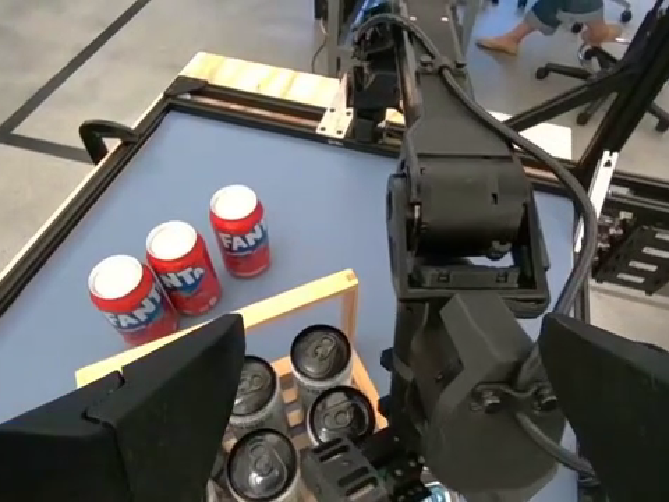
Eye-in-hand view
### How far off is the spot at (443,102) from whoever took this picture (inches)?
Roughly 11.3 in.

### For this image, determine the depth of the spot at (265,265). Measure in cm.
Roughly 64.8 cm.

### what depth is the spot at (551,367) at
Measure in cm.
Roughly 10.0 cm.

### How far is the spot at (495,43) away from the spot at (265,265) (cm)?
Roughly 239.2 cm.

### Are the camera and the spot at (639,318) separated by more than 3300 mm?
No.

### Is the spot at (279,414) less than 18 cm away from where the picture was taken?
No.

